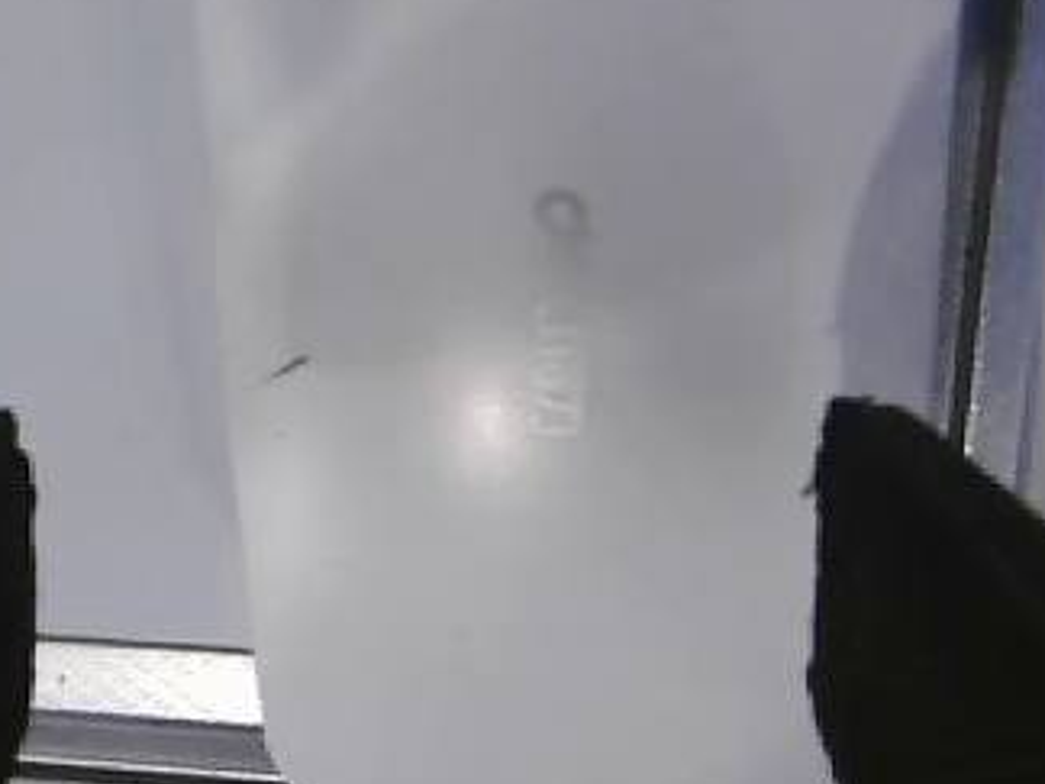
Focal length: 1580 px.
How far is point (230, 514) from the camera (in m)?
0.190
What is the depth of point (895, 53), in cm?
13.1
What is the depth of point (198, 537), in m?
0.192
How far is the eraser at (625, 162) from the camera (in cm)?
13.6
